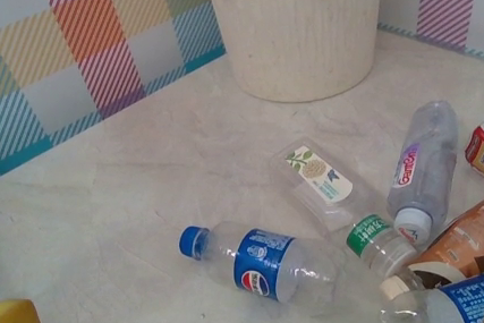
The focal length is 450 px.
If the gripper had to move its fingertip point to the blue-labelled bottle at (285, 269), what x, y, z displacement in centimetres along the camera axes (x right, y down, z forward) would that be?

(2.5, 5.9, 27.1)

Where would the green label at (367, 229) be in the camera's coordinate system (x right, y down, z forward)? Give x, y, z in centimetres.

(10.2, 6.7, 39.5)

